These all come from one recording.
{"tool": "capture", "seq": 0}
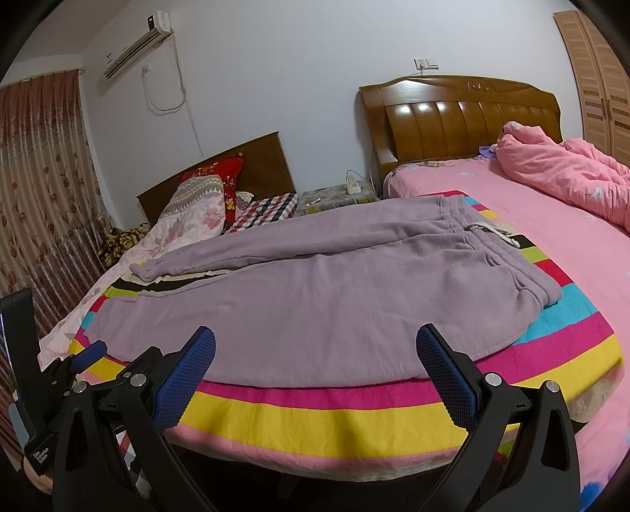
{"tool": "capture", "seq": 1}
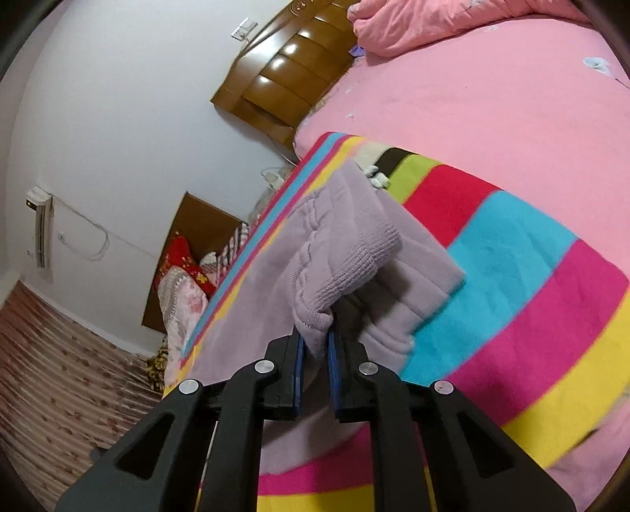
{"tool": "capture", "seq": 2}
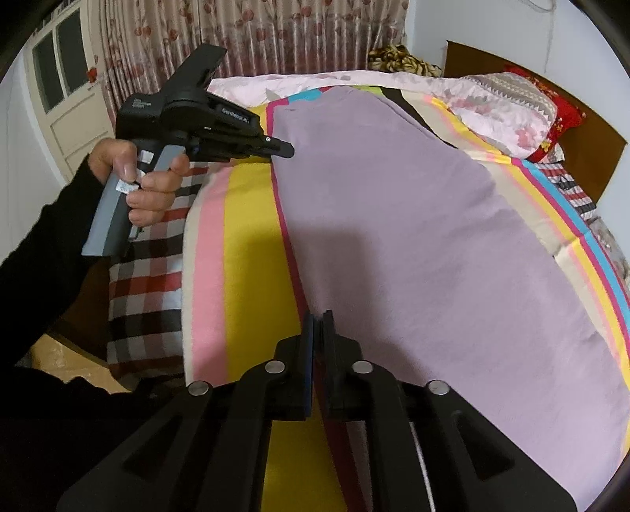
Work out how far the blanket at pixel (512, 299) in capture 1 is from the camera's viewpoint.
3.6 inches
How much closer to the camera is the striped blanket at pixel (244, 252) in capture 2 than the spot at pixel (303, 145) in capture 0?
54.3 inches
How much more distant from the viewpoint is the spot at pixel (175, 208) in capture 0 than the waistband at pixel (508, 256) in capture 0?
46.1 inches
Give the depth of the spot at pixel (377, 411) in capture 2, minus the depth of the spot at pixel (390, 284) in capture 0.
-9.9 inches
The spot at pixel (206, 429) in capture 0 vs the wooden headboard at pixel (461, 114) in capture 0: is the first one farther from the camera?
No
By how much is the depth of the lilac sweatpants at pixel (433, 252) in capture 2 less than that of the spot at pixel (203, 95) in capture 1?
38.9 inches
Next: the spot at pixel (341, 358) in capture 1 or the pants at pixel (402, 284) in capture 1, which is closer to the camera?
The spot at pixel (341, 358) in capture 1
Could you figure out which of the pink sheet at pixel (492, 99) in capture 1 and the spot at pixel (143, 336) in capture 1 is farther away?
The spot at pixel (143, 336) in capture 1
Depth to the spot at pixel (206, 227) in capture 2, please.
7.2 inches
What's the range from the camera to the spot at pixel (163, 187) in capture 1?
54.9 inches
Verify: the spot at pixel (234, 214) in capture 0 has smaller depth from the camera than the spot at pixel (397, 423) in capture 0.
No
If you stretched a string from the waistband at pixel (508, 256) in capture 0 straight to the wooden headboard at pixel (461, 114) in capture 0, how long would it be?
56.7 inches
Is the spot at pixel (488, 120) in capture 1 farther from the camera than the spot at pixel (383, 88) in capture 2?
No
